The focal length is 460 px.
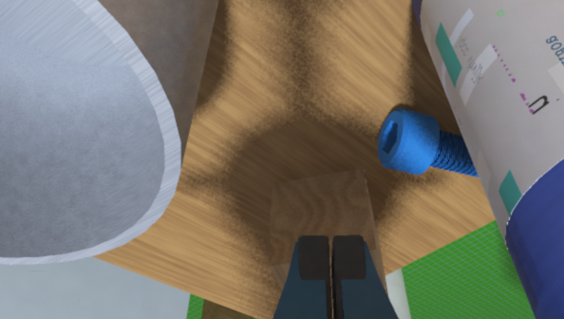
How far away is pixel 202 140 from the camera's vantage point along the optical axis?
20.0cm

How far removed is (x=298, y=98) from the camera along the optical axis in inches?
7.21

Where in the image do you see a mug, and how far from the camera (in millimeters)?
(53, 91), 155 millimeters

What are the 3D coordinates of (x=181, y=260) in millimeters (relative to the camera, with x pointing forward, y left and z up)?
(267, 58, -59)

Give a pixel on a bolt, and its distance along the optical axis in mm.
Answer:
[422,145], 170 mm

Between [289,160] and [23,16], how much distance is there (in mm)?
112

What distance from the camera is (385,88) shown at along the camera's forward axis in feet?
0.59

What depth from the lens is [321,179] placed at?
8.38 inches

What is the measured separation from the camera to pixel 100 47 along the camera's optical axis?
16.4 cm

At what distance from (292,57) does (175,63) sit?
0.09 metres

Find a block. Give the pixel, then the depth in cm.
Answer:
(321, 215), 19.8 cm

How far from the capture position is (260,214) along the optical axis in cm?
23.6

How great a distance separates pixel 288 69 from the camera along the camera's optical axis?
0.17 meters

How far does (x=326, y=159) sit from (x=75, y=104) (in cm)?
10.4

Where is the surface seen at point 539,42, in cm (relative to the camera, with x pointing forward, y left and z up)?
(8.6, -5.0, 2.3)

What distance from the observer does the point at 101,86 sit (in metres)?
0.16
